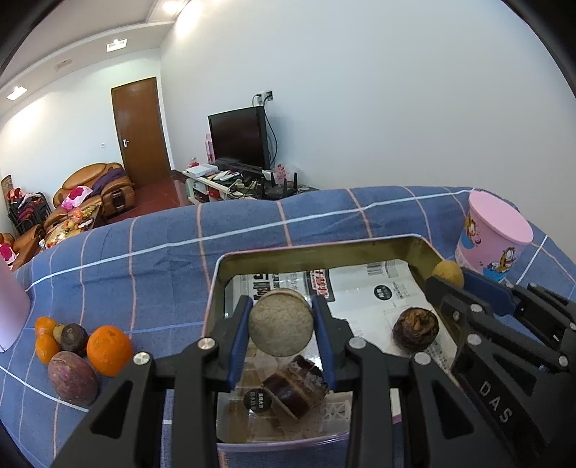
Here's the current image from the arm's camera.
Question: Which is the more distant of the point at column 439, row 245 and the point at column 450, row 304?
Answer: point at column 439, row 245

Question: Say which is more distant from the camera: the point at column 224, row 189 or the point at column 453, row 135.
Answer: point at column 224, row 189

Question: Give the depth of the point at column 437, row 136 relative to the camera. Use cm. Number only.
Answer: 66.5

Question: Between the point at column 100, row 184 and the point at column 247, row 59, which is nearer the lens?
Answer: point at column 247, row 59

